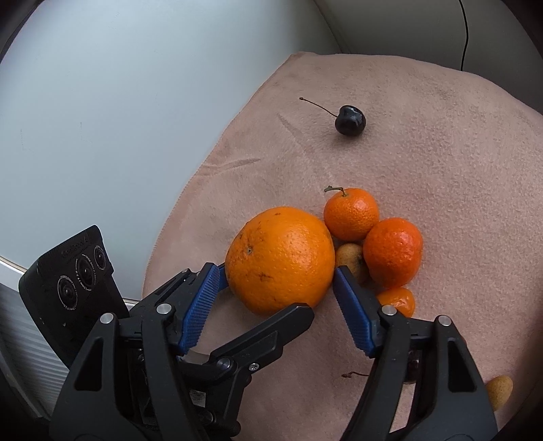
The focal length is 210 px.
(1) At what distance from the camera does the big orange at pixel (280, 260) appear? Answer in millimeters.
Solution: 103 millimeters
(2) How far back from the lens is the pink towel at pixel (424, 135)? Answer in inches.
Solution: 5.0 inches
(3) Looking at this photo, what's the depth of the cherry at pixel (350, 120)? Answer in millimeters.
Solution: 154 millimeters
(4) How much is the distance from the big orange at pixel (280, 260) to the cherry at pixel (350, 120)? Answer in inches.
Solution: 5.1 inches
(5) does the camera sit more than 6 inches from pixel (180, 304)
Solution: No
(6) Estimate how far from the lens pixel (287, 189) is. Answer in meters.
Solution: 0.184 meters
